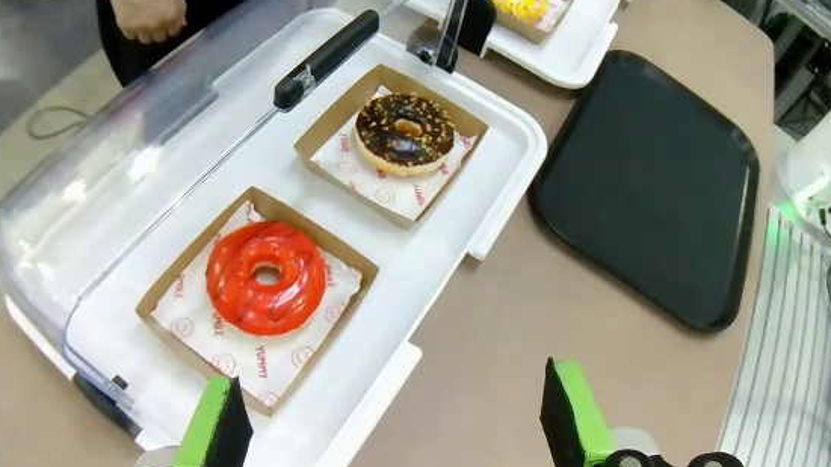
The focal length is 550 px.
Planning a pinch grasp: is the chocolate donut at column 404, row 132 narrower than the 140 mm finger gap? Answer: yes
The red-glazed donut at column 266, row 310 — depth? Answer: I'd say 392 mm.
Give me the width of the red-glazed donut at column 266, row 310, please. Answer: Best guess: 88 mm.
